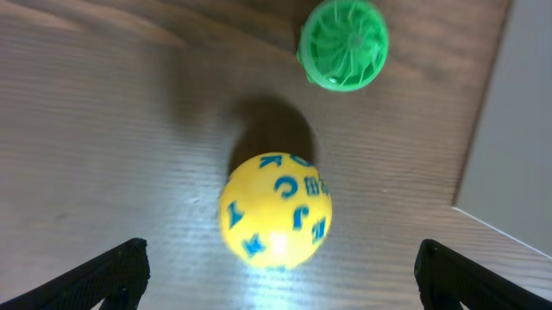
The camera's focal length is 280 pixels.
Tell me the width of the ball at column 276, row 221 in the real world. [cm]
6.0

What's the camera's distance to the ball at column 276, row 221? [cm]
13.4

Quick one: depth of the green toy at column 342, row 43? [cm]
15.5

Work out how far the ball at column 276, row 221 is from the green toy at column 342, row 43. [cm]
10.3

